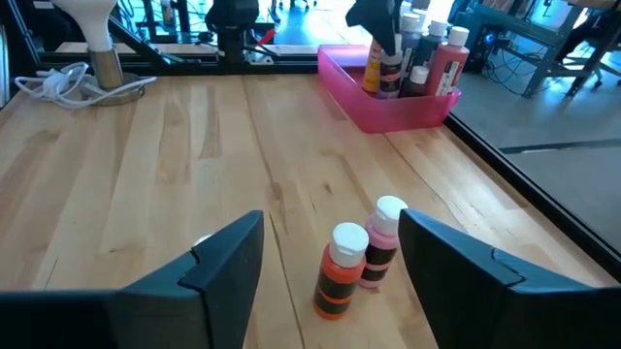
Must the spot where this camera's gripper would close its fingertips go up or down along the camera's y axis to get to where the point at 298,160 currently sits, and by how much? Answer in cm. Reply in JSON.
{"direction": "up", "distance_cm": 3.6}

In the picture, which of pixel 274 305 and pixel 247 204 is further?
pixel 247 204

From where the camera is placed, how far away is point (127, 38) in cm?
56.2

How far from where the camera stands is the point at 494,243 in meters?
0.37

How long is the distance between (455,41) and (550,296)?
0.53 meters

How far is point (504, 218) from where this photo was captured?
407mm

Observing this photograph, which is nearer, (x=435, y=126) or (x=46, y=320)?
(x=46, y=320)

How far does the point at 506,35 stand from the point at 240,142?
3848 millimetres

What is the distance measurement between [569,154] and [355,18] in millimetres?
2535

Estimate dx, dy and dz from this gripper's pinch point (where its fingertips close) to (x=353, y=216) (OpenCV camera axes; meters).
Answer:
(0.044, 0.035, 0.274)

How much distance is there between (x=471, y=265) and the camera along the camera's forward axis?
0.07 meters

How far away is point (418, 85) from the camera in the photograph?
1.796 ft

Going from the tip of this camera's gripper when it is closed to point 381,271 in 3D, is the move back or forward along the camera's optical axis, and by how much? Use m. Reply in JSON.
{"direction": "forward", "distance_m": 0.182}

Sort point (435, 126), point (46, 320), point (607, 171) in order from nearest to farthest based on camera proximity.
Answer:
point (46, 320) < point (435, 126) < point (607, 171)

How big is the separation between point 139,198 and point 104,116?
8.27 inches

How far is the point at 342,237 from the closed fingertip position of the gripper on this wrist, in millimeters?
124

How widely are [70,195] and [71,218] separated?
0.130ft

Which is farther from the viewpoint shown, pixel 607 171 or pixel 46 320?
pixel 607 171

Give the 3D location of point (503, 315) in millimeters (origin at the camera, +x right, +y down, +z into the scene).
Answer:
(37, 27, 59)

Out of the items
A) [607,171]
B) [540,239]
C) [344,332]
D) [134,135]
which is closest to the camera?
[344,332]

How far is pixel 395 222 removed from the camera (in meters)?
0.25

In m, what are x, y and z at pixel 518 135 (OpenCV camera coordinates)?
(1.582, -0.278, 2.358)

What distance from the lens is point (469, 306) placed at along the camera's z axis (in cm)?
6.9

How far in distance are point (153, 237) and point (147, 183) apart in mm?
88

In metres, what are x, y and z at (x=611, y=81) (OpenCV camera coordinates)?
(3.333, -0.991, 3.440)

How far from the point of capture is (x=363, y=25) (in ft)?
1.34

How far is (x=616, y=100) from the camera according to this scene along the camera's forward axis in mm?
3060
